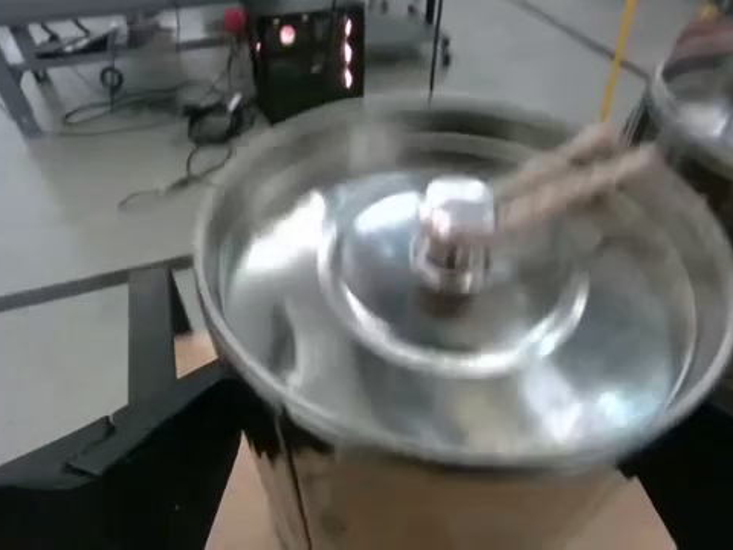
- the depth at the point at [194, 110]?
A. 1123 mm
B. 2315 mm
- B.
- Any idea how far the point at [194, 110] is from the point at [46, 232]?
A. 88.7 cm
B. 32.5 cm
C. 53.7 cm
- A.
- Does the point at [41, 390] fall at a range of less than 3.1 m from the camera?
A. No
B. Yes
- B.
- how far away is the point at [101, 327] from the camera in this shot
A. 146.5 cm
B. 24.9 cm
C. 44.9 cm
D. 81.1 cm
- A.
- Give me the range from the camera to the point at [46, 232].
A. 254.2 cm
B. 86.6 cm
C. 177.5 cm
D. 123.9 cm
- C.
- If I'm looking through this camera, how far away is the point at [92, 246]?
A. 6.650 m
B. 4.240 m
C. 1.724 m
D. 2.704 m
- C.
